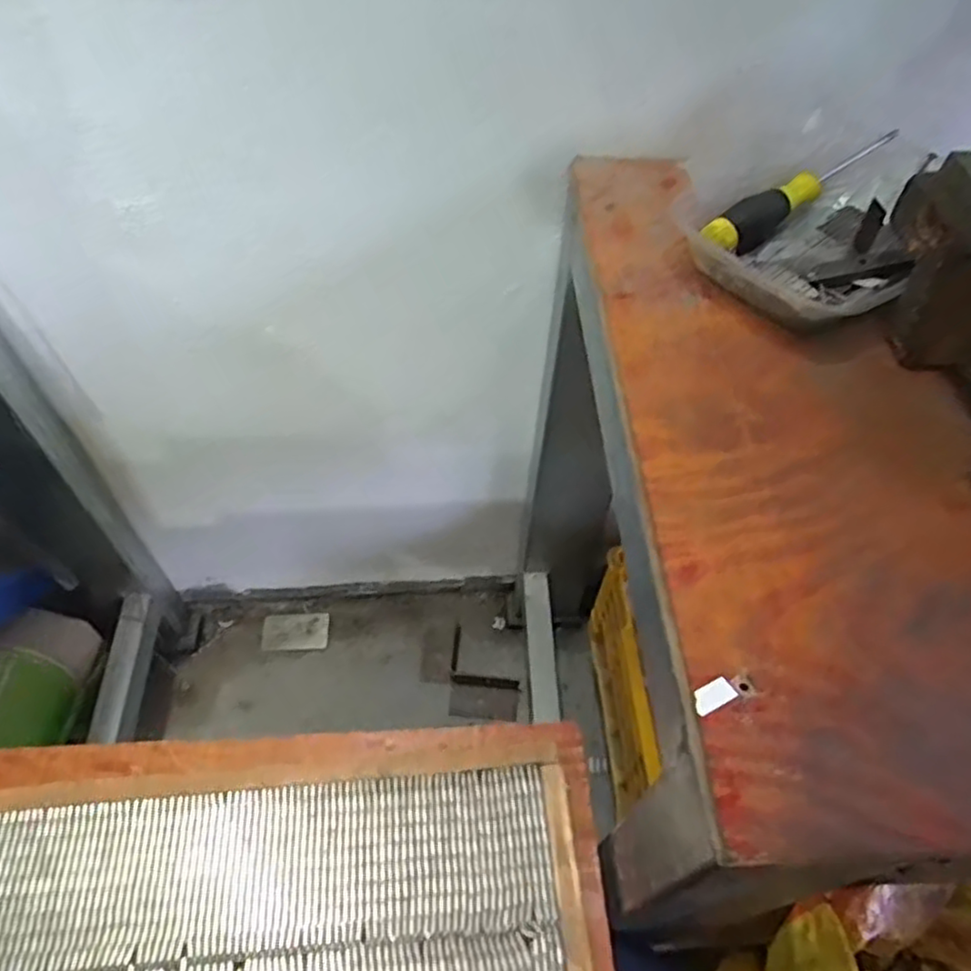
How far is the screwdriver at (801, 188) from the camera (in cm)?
47.9
